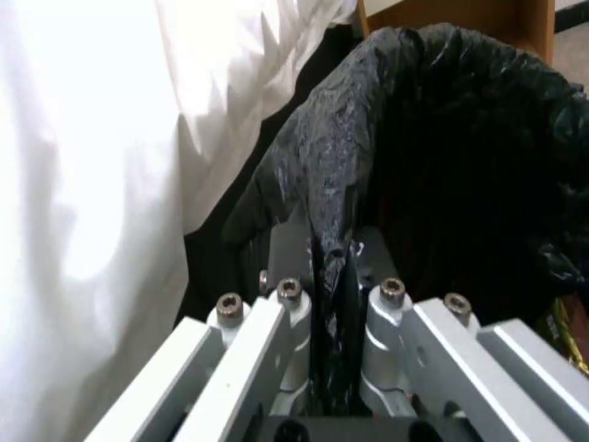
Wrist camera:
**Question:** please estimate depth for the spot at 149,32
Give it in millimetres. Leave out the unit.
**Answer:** 203

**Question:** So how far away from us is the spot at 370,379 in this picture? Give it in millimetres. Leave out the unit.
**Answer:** 94

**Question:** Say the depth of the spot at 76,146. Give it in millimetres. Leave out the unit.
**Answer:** 151

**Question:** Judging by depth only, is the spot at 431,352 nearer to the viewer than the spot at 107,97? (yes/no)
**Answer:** yes

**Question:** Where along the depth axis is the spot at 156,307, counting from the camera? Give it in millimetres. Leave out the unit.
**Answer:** 192

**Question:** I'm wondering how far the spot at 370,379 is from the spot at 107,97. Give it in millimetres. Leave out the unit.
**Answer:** 173

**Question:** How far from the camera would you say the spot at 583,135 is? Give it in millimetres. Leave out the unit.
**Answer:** 177

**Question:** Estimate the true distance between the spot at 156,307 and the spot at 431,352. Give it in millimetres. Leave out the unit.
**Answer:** 171

